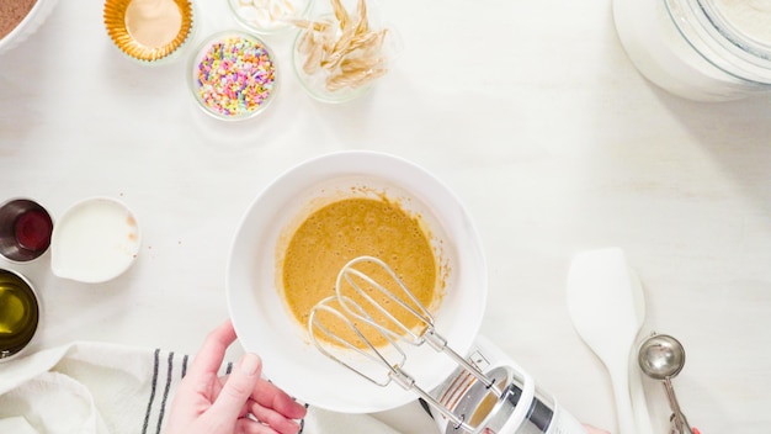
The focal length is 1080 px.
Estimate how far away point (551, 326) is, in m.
1.041
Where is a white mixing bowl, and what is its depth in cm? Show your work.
Location: (291, 337)
Endpoints: (244, 344), (463, 208)
Apparent size = √((463 - 244)² + (344 - 208)²) = 258 px
Actual size ≈ 23.5 cm
Distance from the camera = focal length · actual size / apparent size = 1080 · 23.5 / 258 = 98.4 cm
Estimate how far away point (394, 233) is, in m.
1.029
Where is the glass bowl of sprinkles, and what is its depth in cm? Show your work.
Location: (233, 75)
Endpoints: (206, 41), (260, 112)
Apparent size = √((260 - 206)² + (112 - 41)²) = 89 px
Actual size ≈ 8.6 cm
Distance from the camera = focal length · actual size / apparent size = 1080 · 8.6 / 89 = 104.4 cm
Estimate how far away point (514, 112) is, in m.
1.042
